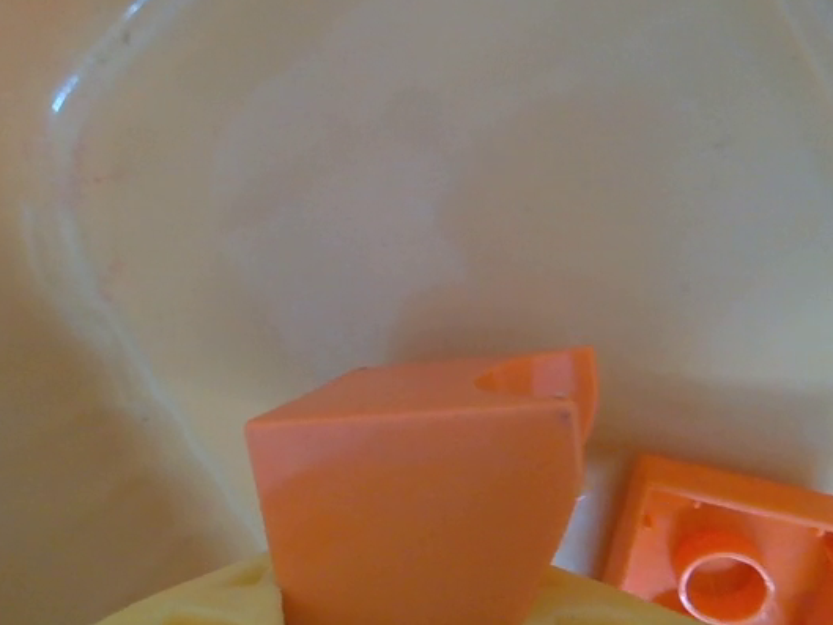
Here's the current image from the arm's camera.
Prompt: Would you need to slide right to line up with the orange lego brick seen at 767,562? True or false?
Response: true

